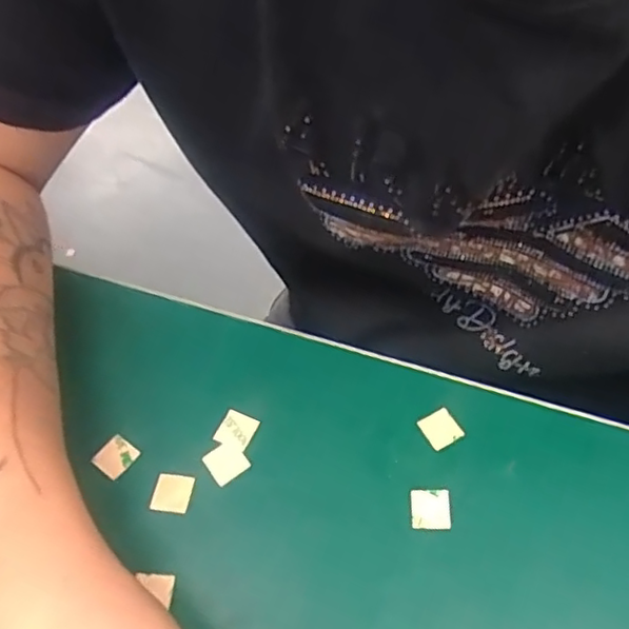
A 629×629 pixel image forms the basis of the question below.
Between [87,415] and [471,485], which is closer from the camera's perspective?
[471,485]

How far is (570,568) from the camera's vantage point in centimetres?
25.5

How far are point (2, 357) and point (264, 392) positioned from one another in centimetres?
10.9

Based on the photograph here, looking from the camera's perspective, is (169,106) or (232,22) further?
(169,106)

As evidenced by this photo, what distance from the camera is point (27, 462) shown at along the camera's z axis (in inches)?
8.53

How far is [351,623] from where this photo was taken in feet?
0.808

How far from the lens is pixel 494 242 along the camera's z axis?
0.274m

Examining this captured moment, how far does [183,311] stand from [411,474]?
0.135 m

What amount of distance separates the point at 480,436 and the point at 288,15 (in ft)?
0.615

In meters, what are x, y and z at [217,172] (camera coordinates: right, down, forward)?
(-0.043, -0.064, 0.292)

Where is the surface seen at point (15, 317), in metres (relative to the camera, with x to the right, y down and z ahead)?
(-0.119, 0.001, 0.265)

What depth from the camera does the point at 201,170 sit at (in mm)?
298

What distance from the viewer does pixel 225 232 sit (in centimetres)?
101.3

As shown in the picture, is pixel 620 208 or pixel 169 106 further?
pixel 169 106

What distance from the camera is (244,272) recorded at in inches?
39.86

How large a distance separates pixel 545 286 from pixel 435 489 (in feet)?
0.320

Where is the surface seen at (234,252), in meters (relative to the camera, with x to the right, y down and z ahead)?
(-0.124, -0.097, 1.013)

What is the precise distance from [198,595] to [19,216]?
0.182 metres

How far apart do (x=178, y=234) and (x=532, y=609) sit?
0.810 meters

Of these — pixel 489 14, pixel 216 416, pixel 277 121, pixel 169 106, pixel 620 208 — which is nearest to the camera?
pixel 489 14

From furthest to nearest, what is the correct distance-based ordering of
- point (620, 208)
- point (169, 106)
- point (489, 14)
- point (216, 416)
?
1. point (216, 416)
2. point (169, 106)
3. point (620, 208)
4. point (489, 14)

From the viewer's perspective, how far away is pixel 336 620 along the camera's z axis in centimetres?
24.7

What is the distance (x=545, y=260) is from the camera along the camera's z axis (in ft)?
0.868
